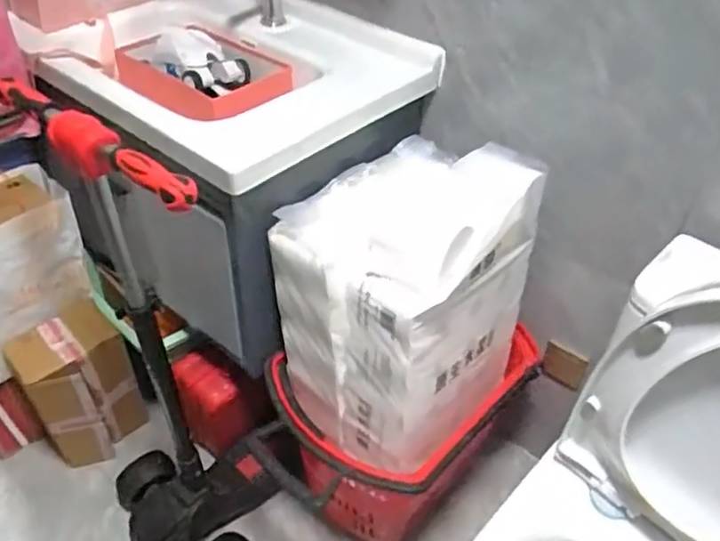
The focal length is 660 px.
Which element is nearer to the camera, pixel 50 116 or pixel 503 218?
pixel 50 116

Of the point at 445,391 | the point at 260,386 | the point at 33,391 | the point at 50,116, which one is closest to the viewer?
the point at 50,116

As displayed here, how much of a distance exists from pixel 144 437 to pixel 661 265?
118.8 centimetres

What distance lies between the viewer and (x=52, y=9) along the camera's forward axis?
1317mm

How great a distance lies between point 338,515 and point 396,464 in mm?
325

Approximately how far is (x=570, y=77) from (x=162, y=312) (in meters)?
0.92

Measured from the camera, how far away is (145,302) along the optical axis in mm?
1364

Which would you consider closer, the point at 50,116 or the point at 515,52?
the point at 50,116

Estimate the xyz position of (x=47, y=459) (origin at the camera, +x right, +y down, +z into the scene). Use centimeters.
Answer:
(-70.4, 42.5, 148.9)

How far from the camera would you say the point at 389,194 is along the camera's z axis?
1.08 m

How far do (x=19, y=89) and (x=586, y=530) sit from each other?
1015 mm

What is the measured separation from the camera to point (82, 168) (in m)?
0.78

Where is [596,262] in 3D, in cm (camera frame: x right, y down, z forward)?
(47.5, -1.5, 132.5)

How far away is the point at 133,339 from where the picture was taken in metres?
1.39

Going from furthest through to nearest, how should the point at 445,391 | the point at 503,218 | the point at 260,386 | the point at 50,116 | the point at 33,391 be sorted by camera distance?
the point at 260,386 → the point at 33,391 → the point at 445,391 → the point at 503,218 → the point at 50,116

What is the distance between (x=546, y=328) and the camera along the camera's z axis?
1.40 m

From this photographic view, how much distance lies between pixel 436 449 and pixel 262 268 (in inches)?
17.07

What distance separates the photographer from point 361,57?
1.16 meters

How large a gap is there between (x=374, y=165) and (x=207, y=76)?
1.207 ft

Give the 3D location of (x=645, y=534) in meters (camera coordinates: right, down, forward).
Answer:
(0.427, 0.394, 0.988)

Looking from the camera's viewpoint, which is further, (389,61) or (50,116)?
(389,61)

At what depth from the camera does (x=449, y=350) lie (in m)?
1.07

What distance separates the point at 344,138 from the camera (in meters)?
1.07
